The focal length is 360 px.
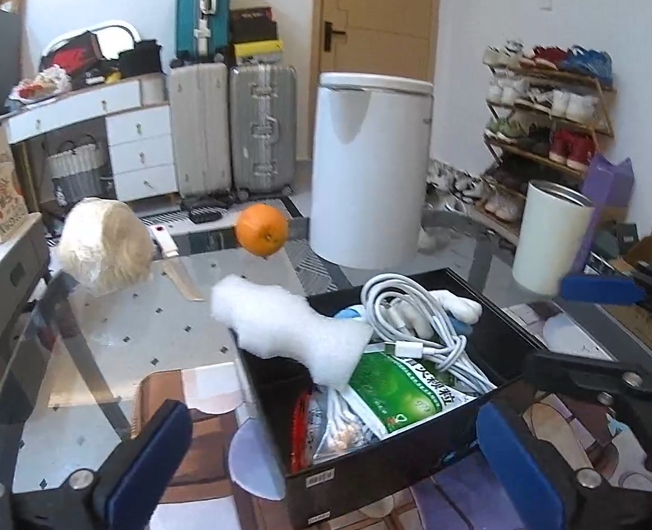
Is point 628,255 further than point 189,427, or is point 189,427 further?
point 628,255

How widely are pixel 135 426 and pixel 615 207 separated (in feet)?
5.499

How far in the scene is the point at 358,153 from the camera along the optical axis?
367mm

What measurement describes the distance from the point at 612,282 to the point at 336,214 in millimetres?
301

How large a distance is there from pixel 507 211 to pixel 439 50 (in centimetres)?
139.5

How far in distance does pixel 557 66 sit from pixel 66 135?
8.491ft

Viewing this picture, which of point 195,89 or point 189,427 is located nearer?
point 189,427

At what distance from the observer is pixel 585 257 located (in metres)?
1.201

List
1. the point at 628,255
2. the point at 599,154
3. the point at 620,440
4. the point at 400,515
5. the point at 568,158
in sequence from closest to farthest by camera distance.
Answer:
the point at 400,515, the point at 620,440, the point at 628,255, the point at 599,154, the point at 568,158

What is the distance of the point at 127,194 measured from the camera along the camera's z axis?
1705 mm

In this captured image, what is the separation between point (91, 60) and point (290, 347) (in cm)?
219.0

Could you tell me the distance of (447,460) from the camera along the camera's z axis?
18.9 cm

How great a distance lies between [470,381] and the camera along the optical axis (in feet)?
0.677

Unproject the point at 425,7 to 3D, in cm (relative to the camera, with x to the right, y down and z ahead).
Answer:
(69.2, -189.6, 204.0)

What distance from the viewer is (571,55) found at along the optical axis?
3.627 feet

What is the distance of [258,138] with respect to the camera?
69.48 inches

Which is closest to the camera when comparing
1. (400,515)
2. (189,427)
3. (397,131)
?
(189,427)

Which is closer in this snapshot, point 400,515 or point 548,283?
point 400,515

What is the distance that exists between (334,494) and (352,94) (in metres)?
0.342

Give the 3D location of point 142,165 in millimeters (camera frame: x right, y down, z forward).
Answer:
(-961, -540, 1658)

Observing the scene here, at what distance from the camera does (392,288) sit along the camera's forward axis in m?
0.229

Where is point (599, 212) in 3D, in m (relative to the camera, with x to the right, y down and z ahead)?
(1.091, -0.243, 1.122)

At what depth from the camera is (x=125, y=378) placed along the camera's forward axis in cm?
25.6
